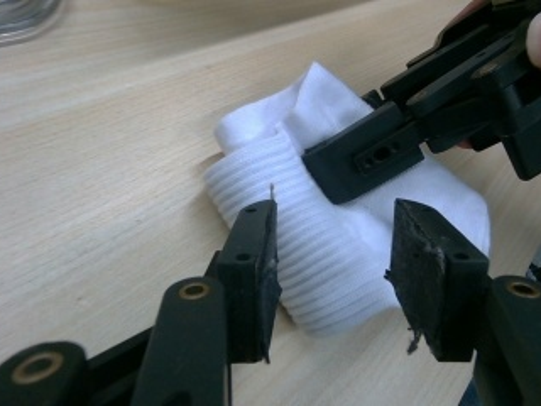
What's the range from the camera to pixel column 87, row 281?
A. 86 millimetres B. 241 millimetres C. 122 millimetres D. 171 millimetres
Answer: C
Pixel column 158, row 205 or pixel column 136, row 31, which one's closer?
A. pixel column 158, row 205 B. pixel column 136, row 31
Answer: A
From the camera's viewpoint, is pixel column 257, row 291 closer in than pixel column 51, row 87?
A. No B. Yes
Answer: B
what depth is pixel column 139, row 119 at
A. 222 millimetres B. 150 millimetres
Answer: B
